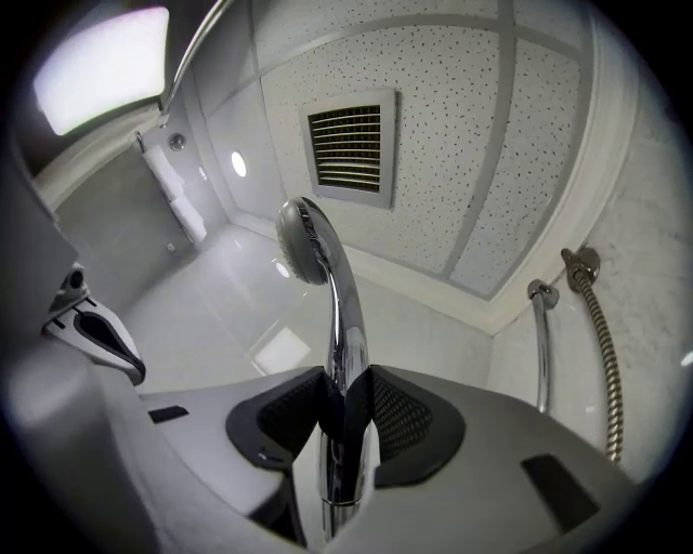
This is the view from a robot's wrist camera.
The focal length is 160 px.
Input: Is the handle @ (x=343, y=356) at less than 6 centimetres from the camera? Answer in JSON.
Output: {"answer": false}
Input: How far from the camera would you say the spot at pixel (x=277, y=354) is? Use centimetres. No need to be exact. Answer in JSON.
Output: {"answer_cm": 38}
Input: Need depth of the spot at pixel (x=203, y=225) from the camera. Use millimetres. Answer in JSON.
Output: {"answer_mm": 673}
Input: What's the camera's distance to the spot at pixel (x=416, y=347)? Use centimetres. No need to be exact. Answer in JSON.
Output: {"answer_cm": 37}
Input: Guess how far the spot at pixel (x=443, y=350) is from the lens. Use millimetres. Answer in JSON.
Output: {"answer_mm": 362}
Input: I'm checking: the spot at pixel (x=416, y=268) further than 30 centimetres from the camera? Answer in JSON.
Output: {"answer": true}
